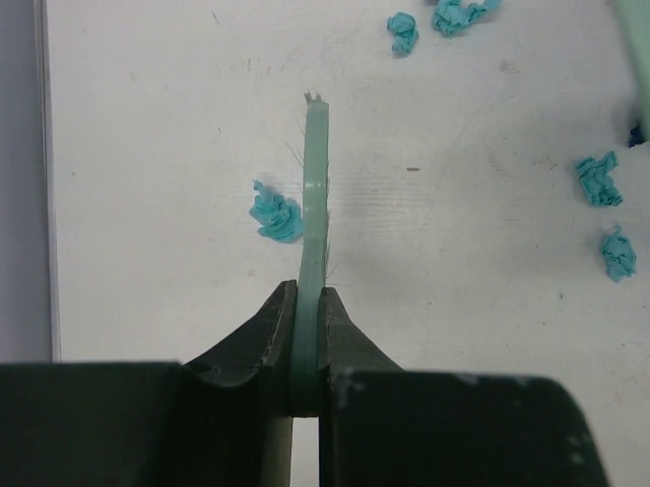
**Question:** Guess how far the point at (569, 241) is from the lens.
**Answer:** 14.7 inches

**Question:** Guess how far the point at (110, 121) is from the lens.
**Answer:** 16.9 inches

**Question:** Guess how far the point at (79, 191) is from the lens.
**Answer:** 17.2 inches

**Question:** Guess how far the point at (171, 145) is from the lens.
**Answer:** 16.6 inches

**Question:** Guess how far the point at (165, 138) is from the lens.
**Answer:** 16.6 inches

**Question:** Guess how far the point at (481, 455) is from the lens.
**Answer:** 1.2 inches

